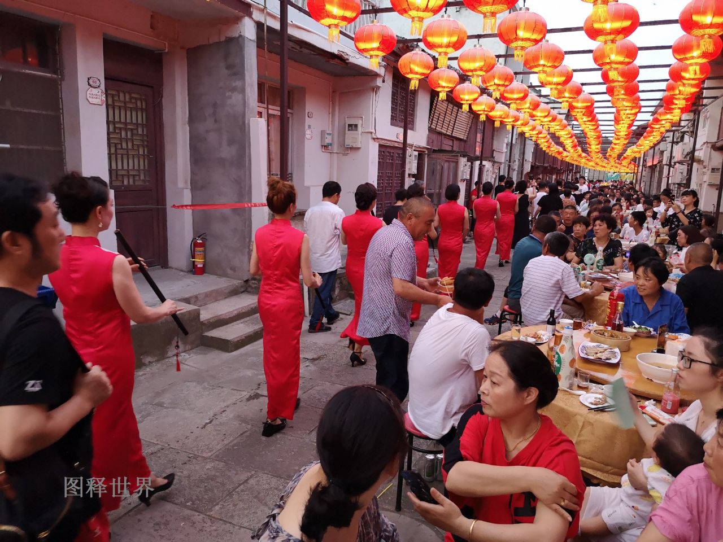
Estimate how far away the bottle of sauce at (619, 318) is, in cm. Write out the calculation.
Endpoints: (621, 301), (617, 331)
True size ~ 24.7 cm
Apparent size = sqrt((621 - 617)**2 + (331 - 301)**2) = 30 px
Focal length ~ 490 px
Distance from the camera = focal length * true size / apparent size = 490 * 24.7 / 30 = 403.4 cm
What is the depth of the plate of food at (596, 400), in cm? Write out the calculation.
Endpoints: (579, 401), (613, 401)
True size ~ 19.0 cm
Apparent size = 613 - 579 = 34 px
Distance from the camera = focal length * true size / apparent size = 490 * 19.0 / 34 = 273.8 cm
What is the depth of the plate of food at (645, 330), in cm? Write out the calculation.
Endpoints: (629, 327), (657, 332)
True size ~ 22.6 cm
Apparent size = sqrt((657 - 629)**2 + (332 - 327)**2) = 28 px
Distance from the camera = focal length * true size / apparent size = 490 * 22.6 / 28 = 395.5 cm
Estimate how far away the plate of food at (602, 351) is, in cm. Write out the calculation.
Endpoints: (578, 349), (621, 357)
True size ~ 30.4 cm
Apparent size = sqrt((621 - 578)**2 + (357 - 349)**2) = 44 px
Distance from the camera = focal length * true size / apparent size = 490 * 30.4 / 44 = 338.5 cm
